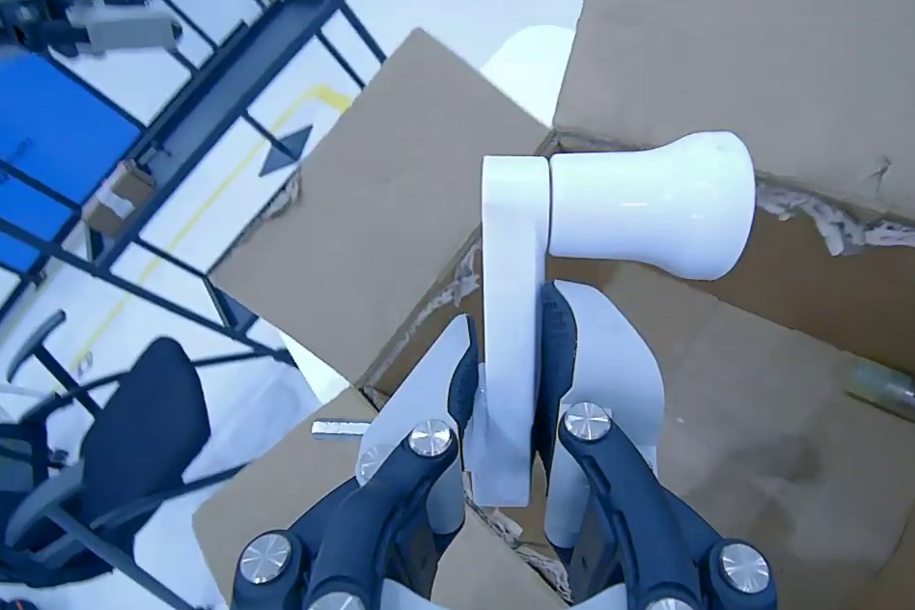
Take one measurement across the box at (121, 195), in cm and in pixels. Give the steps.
Real size: about 16.2 cm
Edge pixels: (94, 229), (142, 170)
Size in the image = sqrt((142 - 94)^2 + (229 - 170)^2) = 76 px
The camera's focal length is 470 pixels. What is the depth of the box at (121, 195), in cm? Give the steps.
Distance from the camera = focal length * real size / size in the image = 470 * 16.2 / 76 = 100.2 cm
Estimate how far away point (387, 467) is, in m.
0.084
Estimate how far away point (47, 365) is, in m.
1.188
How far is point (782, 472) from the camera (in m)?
0.314
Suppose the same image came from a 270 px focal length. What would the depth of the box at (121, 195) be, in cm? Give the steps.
Distance from the camera = focal length * real size / size in the image = 270 * 16.2 / 76 = 57.6 cm
